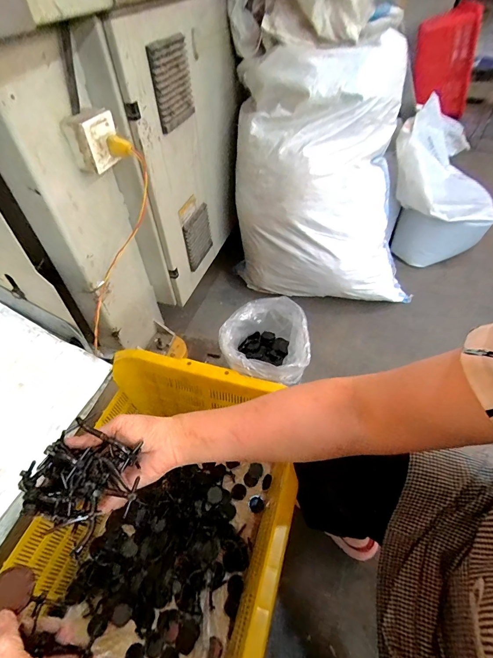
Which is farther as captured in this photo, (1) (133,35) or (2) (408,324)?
(2) (408,324)

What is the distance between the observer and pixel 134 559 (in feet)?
2.212

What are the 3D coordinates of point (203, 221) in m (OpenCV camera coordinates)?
(-0.124, -0.309, 0.959)

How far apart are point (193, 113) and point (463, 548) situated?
37.26 inches

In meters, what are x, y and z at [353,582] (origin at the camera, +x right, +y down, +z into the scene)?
(0.212, 0.499, 0.654)

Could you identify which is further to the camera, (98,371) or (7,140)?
(98,371)

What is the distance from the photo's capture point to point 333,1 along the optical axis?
0.721 meters

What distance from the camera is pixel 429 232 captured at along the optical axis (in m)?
1.177

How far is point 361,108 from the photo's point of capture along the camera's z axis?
0.807 metres

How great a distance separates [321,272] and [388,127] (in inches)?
16.19

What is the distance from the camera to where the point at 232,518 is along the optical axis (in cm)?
70.4

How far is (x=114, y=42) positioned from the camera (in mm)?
549

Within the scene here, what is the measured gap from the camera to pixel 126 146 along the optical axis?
2.002ft

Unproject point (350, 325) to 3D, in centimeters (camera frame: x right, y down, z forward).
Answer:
(33.3, -1.1, 106.2)

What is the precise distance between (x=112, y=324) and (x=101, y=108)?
0.443 m

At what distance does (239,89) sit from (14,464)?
1069 millimetres

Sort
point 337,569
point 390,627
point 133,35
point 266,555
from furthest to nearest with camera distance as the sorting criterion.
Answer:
point 337,569 → point 133,35 → point 266,555 → point 390,627

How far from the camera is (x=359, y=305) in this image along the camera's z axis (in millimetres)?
1105

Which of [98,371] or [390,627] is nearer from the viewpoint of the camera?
[390,627]

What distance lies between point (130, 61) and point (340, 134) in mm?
518

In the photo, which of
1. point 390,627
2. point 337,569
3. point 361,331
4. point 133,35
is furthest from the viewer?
point 361,331

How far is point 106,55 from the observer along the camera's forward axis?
555 mm

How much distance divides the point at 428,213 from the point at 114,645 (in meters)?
1.387
